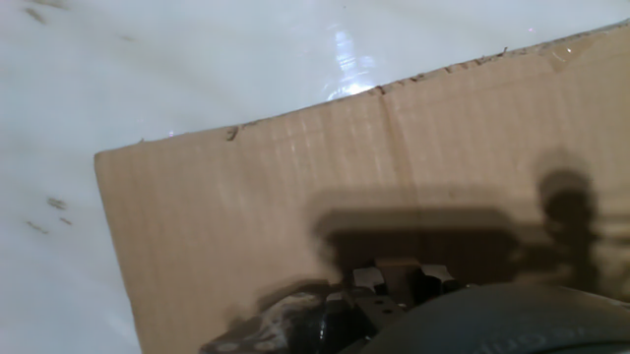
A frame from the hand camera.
Say how far pixel 529,263 is from pixel 602,137.
a) 13.2 cm
b) 7.2 cm
c) 44.4 cm
d) 24.2 cm
b

Please give distance of pixel 534,120 from pixel 263,306.
a) 16.4 cm
b) 11.4 cm
a

For this image, determine the depth of pixel 263,306.
a) 36.0 cm
b) 57.5 cm
c) 22.5 cm
d) 14.0 cm
c

What distance separates pixel 534,120 from the camera?
a) 45.9 cm
b) 95.2 cm
c) 22.2 cm
d) 10.7 cm
c

Say the depth of pixel 602,137.
a) 48.1 cm
b) 22.1 cm
c) 10.1 cm
d) 104.7 cm
b

How much distance separates the camera from pixel 92,175?
a) 12.4 cm
b) 23.2 cm
b

